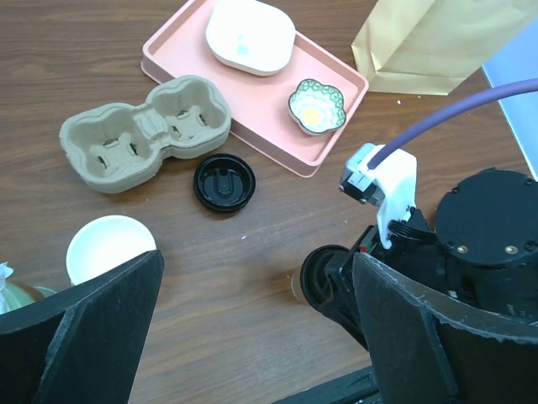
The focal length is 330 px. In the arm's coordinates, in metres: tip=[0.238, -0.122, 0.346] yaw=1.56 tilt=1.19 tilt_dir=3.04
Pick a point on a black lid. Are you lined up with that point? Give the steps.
Black lid: at (224, 181)
Going straight down, the gripper lands at: (210, 300)
Error right in the picture ≈ 0.010 m
Error up in the picture ≈ 0.171 m
Picture right, in the arm's axes = (cos(yaw), sin(yaw)) = (cos(1.56), sin(1.56)) = (0.011, 1.000)
Picture up, in the arm's axes = (-sin(yaw), cos(yaw)) = (-1.000, 0.011)
Move = error right * picture right + error up * picture up = 0.010 * (0.011, 1.000) + 0.171 * (-1.000, 0.011) = (-0.171, 0.012) m
New position = tip + move = (0.238, -0.122) + (-0.171, 0.012) = (0.067, -0.110) m
Length of the move = sqrt((-0.171)^2 + 0.012^2) = 0.171 m
Lined up (within 0.02 m)? 0.171 >= 0.02, so no
